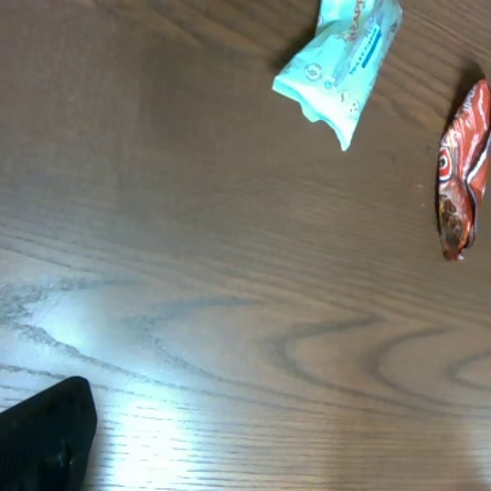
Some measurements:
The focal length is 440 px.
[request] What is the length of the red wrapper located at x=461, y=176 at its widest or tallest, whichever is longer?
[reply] Around 16.6 cm.
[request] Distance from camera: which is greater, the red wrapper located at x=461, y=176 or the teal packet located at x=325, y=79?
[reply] The red wrapper.
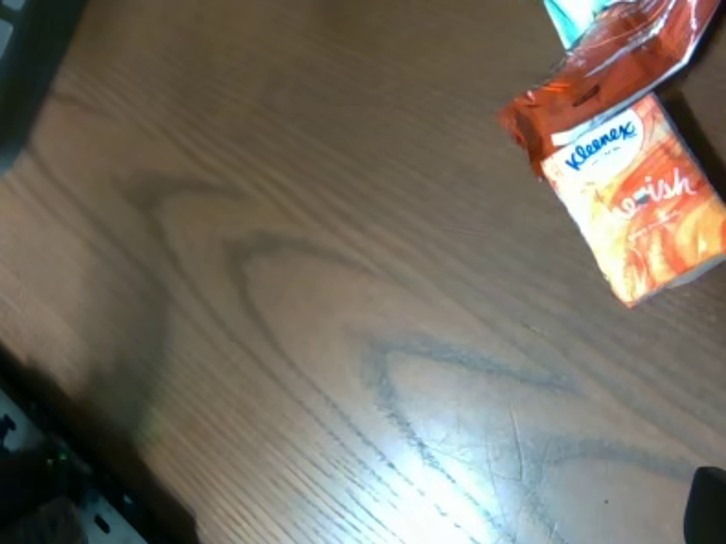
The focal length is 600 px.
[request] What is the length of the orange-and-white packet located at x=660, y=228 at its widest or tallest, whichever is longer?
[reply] Around 7.5 cm.
